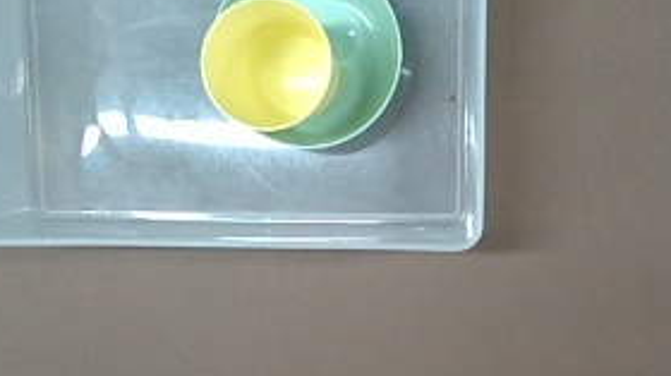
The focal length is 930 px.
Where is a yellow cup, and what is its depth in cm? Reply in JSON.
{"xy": [267, 56], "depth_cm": 55.0}
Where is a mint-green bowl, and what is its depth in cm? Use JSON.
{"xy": [353, 8], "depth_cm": 59.4}
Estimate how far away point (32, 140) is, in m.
0.630
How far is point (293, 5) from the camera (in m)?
0.527
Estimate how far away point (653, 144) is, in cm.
62.6
